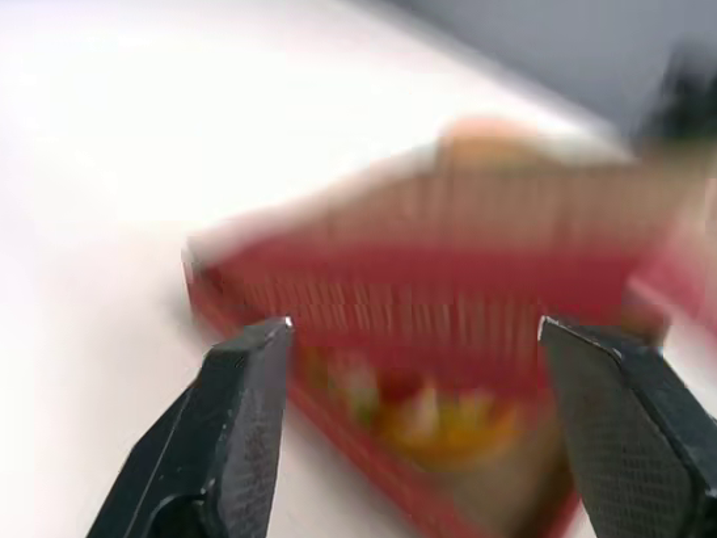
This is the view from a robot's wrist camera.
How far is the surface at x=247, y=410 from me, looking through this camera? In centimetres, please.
about 7.2 cm

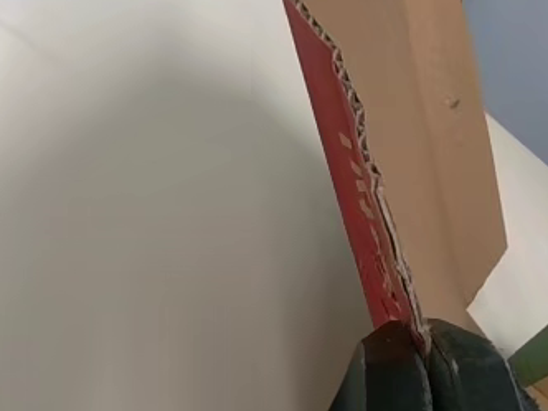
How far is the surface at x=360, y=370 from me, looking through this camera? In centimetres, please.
about 7.3 cm

